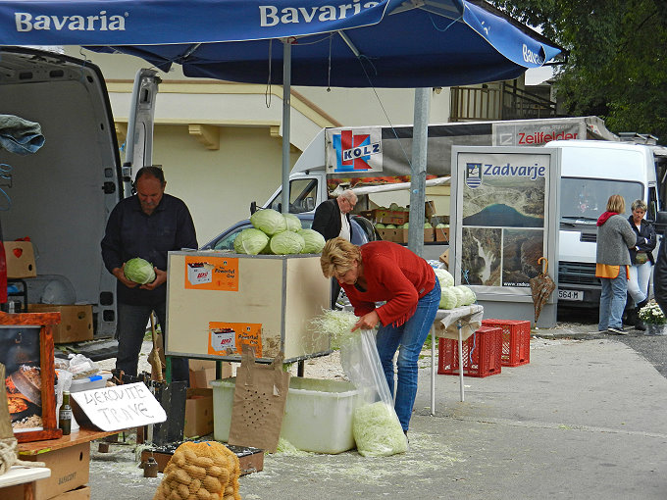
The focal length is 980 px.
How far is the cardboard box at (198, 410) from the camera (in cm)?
691.0
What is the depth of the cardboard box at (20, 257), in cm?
803.1
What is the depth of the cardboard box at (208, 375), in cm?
764.5
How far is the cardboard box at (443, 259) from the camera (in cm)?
1524.2
